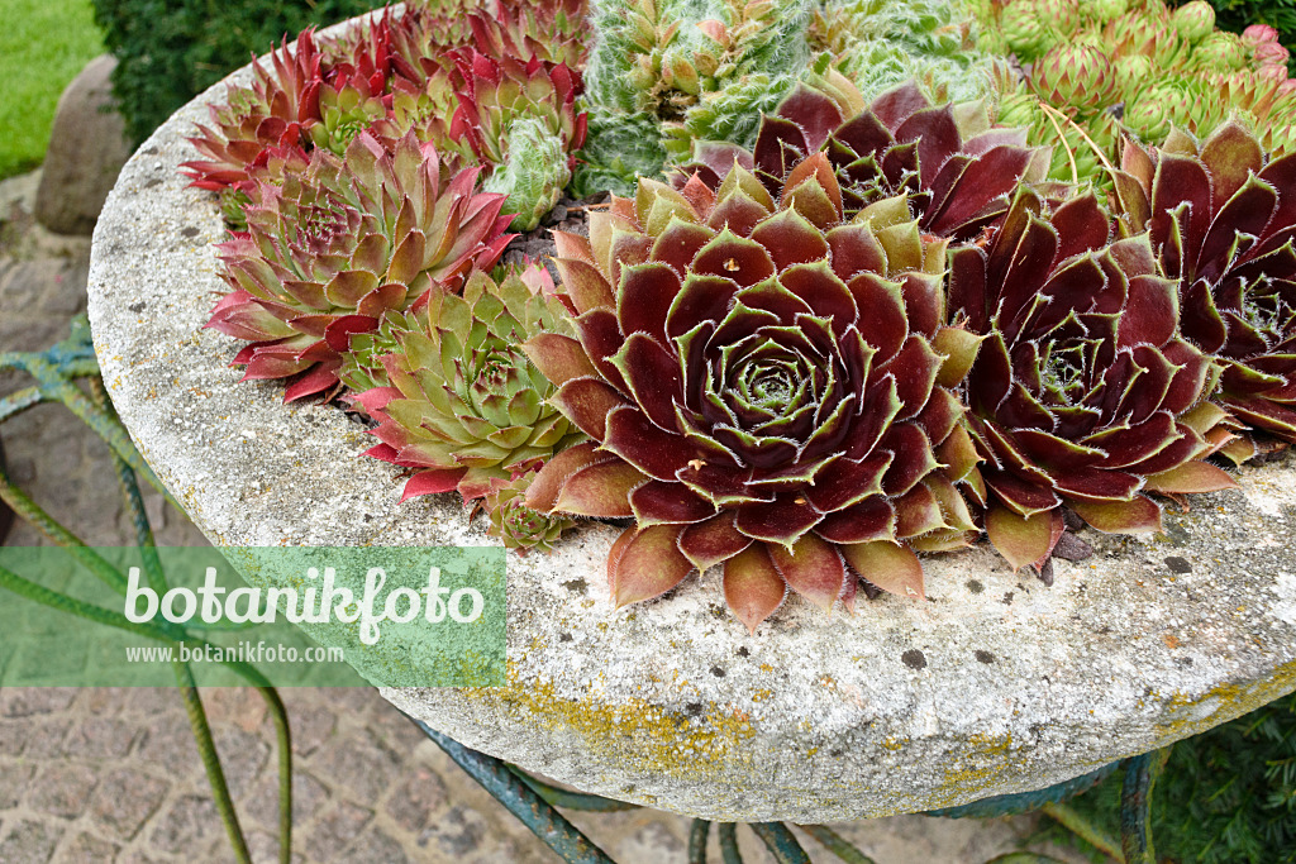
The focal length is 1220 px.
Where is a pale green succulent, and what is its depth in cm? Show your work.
Pixel: (467, 388)
Edge pixels: (408, 497), (519, 275)
Span in the image = √((519 − 408)² + (497 − 275)²) = 248 px
Real span ≈ 8.4 cm
Distance from the camera = focal length × real span / span in the image = 1220 × 8.4 / 248 = 41.3 cm
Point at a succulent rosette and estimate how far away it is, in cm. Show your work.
Pixel: (758, 390)
Edge pixels: (642, 180), (899, 592)
Span in the image = √((899 − 642)² + (592 − 180)²) = 486 px
Real span ≈ 14.7 cm
Distance from the camera = focal length × real span / span in the image = 1220 × 14.7 / 486 = 36.9 cm
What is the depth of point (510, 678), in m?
0.36
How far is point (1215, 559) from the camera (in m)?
0.38
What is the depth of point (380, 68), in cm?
57.2
